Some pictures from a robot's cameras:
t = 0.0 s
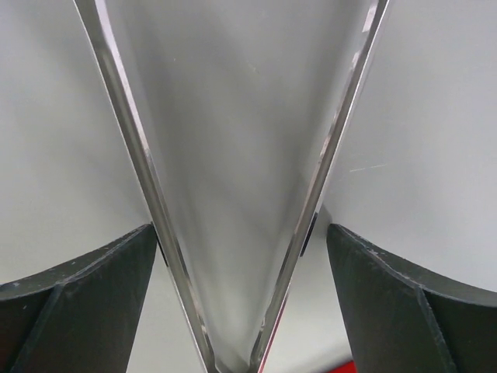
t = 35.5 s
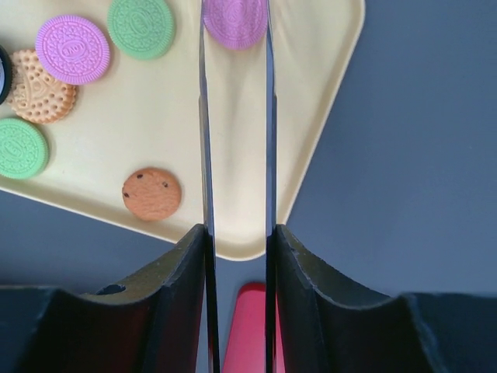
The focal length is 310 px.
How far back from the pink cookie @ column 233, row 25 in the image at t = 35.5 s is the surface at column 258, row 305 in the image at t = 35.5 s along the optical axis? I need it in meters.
It's 0.063 meters farther away.
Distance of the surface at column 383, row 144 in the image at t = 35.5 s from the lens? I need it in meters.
Its depth is about 0.234 meters.
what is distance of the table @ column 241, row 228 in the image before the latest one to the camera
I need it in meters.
Close to 0.148 meters.
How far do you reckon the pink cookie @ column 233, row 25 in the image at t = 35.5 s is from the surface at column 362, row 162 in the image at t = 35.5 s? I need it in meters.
approx 0.137 meters
